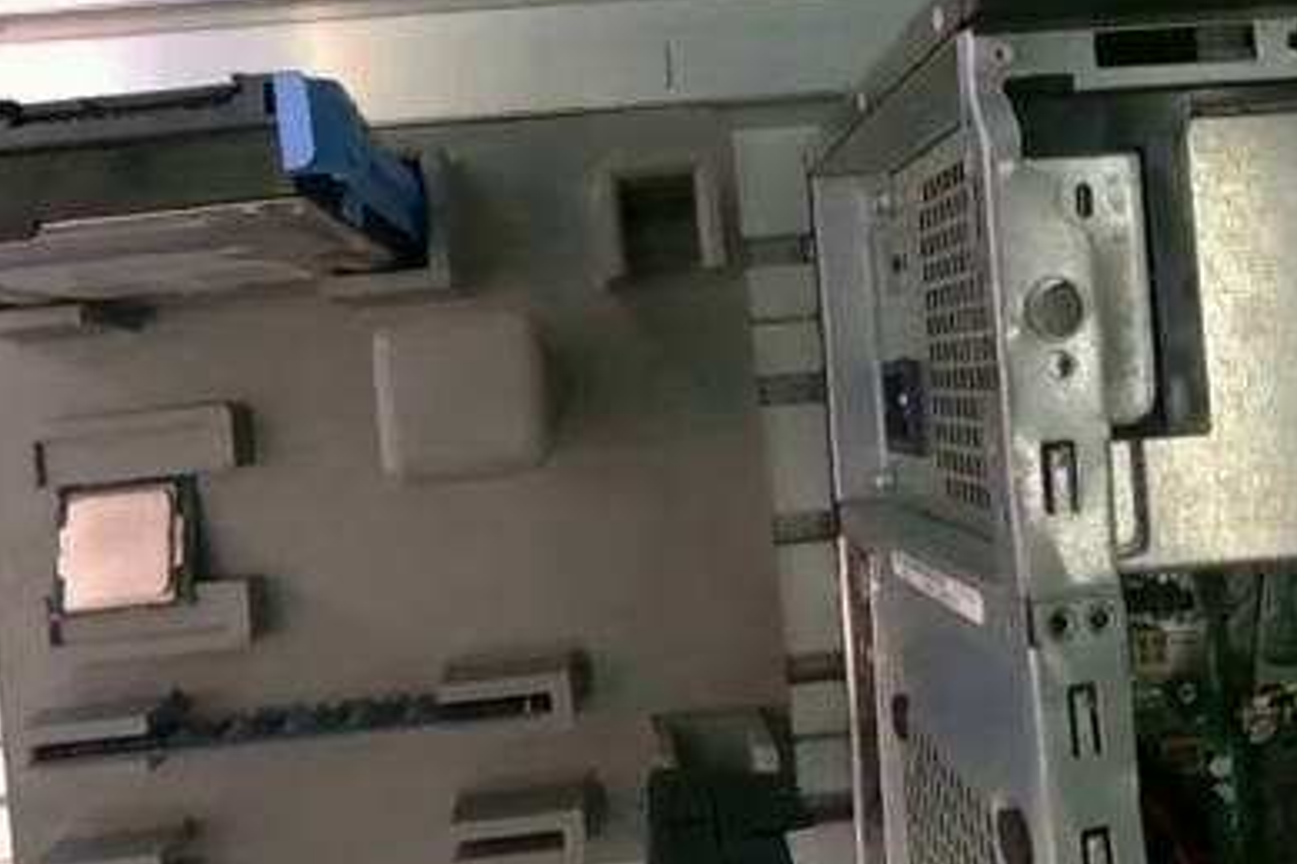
width (the small chip at (121, 538))	3.4 cm
depth reading for the small chip at (121, 538)	35.7 cm
